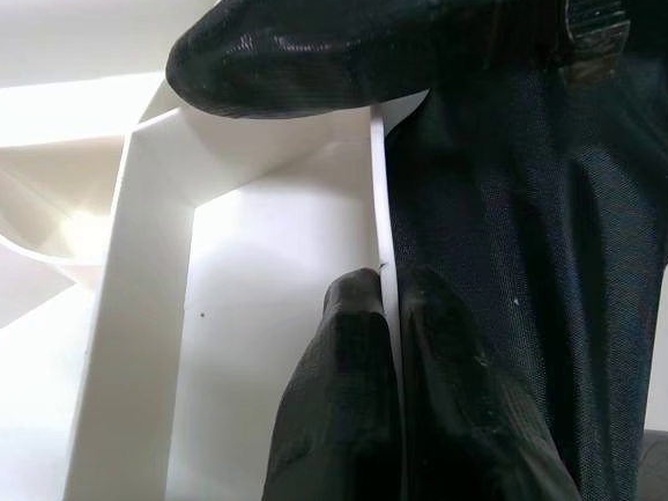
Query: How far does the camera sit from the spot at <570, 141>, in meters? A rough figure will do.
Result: I'd say 0.16 m.
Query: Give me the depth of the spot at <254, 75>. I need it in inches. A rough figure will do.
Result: The depth is 4 in.
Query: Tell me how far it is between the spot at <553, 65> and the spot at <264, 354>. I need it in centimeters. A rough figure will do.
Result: It's about 11 cm.
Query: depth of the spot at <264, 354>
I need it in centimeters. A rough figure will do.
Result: I'd estimate 15 cm.
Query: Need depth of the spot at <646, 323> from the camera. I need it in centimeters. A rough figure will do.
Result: It's 13 cm away.
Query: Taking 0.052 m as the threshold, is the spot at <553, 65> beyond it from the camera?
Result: Yes.
